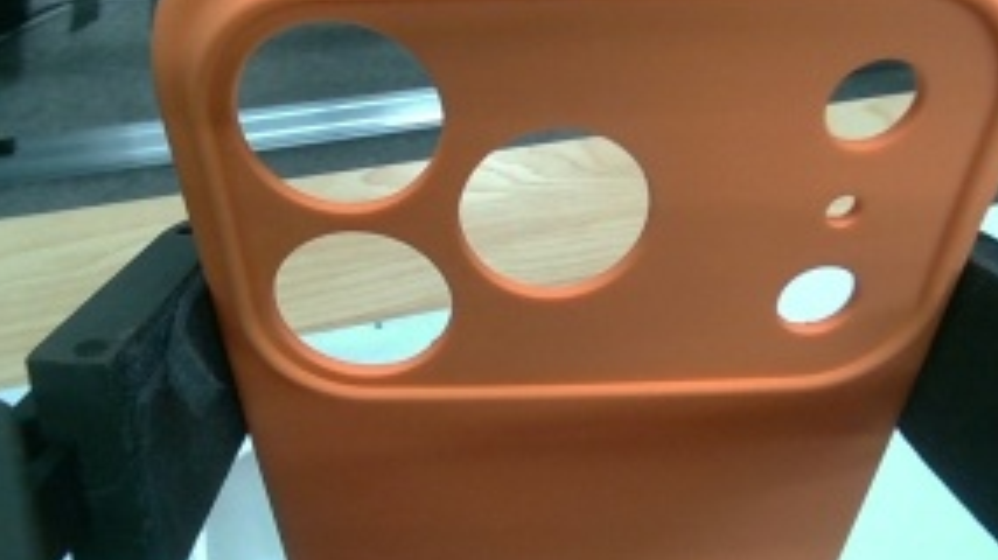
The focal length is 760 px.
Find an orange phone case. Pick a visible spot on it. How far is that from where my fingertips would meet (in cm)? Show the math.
Where the fingertips would meet: at (548, 288), depth: about 11.4 cm
Orange phone case: at (583, 519), depth: about 9.3 cm
Ahead = object depth - fingertip depth = 9.3 - 11.4 = -2.1 cm
Right of the fingertips: about 0.3 cm
Down from the fingertips: about 2.7 cm
Straight-line distance = sqrt(ahead^2 + right^2 + down^2) = sqrt((-2.1)^2 + 0.3^2 + 2.7^2) = 3.4 cm
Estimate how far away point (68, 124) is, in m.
1.295
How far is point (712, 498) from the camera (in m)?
0.091
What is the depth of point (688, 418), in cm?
8.4
